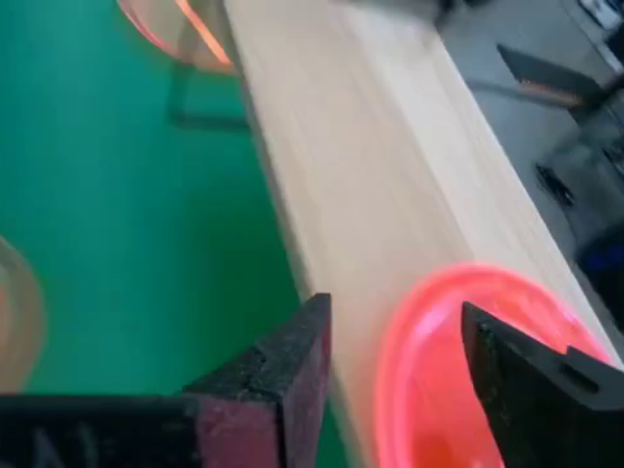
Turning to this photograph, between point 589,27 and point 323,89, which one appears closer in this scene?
point 323,89

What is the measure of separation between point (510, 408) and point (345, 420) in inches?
3.25

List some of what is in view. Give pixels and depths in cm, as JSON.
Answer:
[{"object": "plate", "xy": [446, 345], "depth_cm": 17.4}]

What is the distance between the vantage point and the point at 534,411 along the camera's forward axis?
6.6 cm

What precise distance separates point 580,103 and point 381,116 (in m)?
3.58

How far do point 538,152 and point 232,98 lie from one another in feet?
8.52

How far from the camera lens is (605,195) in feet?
8.61

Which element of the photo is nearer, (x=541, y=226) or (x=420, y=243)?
(x=420, y=243)

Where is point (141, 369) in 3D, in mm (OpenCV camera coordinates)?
(-104, 83, 266)

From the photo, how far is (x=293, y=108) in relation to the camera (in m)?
0.21

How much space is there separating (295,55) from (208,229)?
152mm

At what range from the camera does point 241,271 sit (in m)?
0.33

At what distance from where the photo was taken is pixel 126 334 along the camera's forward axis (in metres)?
0.27

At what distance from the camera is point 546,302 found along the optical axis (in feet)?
0.67

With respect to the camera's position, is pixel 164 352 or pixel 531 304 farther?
pixel 164 352

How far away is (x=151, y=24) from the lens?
406mm

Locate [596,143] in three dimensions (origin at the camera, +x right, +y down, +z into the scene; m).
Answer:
(1.875, -0.598, 2.603)

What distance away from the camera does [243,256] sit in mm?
333
